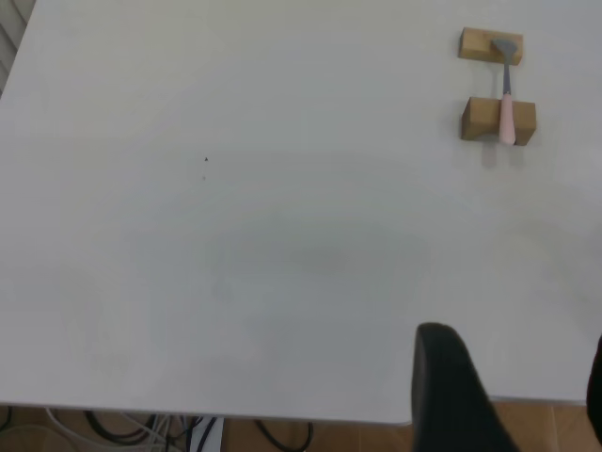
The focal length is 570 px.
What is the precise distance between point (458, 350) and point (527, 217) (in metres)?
0.448

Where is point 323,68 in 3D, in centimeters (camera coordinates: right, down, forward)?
(1.6, -17.1, 59.8)

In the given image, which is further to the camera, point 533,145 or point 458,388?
point 533,145

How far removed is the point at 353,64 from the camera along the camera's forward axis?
0.600 m

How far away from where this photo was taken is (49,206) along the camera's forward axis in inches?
20.80

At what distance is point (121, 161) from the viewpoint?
21.60 inches

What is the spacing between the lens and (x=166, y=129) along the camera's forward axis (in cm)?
56.5

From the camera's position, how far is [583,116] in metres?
0.571

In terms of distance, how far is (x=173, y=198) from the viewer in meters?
0.532

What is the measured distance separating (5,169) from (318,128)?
298mm

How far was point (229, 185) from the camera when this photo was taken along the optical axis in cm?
53.7

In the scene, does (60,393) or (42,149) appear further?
(42,149)

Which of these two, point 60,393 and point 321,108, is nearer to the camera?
point 60,393

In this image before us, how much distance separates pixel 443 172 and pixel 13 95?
0.431m

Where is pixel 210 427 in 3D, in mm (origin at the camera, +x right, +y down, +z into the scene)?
(-202, 405, 1203)

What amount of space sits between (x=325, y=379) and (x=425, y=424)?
38.5 centimetres

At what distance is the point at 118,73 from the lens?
1.950ft
